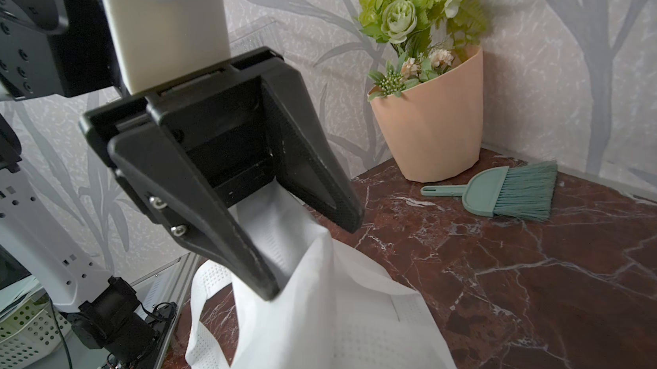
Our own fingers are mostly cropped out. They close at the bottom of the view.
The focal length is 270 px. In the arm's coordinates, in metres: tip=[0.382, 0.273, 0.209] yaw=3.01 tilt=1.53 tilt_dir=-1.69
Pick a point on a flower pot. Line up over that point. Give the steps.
Flower pot: at (430, 120)
Going straight down, the gripper lands at: (322, 364)
Error right in the picture ≈ 0.165 m
Error up in the picture ≈ 0.400 m
Picture right, in the arm's axes = (cos(yaw), sin(yaw)) = (cos(3.01), sin(3.01)) = (-0.991, 0.131)
Picture up, in the arm's axes = (-sin(yaw), cos(yaw)) = (-0.131, -0.991)
Move = error right · picture right + error up · picture up = 0.165 · (-0.991, 0.131) + 0.400 · (-0.131, -0.991) = (-0.216, -0.375) m
Target = tip + move = (0.382, 0.273) + (-0.216, -0.375) = (0.166, -0.102) m
Distance to move = √((-0.216)² + (-0.375)²) = 0.433 m
Lined up already (within 0.02 m)? 0.433 ≥ 0.02, so no
